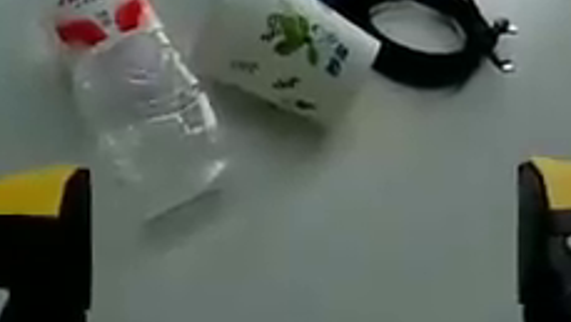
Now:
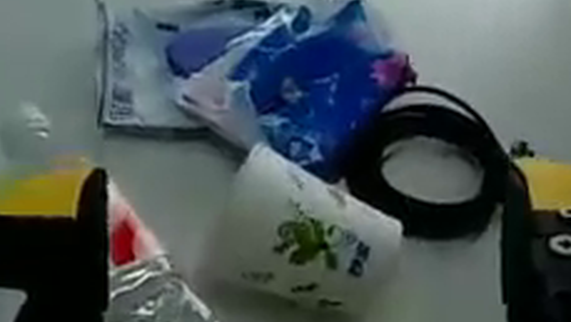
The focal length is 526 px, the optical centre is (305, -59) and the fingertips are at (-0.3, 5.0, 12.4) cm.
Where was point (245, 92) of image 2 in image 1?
out of view
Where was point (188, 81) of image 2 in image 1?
out of view
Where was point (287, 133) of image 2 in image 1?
out of view
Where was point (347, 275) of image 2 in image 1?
[325, 74]
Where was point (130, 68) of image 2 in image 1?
out of view
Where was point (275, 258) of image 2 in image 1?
[261, 46]
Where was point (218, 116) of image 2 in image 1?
out of view
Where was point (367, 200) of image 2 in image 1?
[352, 22]
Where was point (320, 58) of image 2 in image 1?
out of view
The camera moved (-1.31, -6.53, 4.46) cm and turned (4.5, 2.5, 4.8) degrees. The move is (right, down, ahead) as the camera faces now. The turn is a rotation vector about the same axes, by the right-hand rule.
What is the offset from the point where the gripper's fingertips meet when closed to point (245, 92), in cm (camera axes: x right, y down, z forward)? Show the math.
In image 1: out of view, so can't triangulate
Estimated depth ≈ 28.5 cm
Right of the camera ≈ -3.3 cm
Down from the camera ≈ 8.4 cm
From the fingertips = (right, down, depth) - fingertips = (-3.3, 8.4, 28.5) - (-0.3, 5.0, 12.4) = (-3.0, 3.4, 16.1) cm
Between the fingers? no
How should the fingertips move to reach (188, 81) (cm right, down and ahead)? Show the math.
In image 1: out of view, so can't triangulate
Estimated depth ≈ 31.9 cm
Right of the camera ≈ -7.4 cm
Down from the camera ≈ 8.8 cm
From the fingertips = (right, down, depth) - fingertips = (-7.4, 8.8, 31.9) - (-0.3, 5.0, 12.4) = (-7.1, 3.8, 19.5) cm
Between the fingers? no
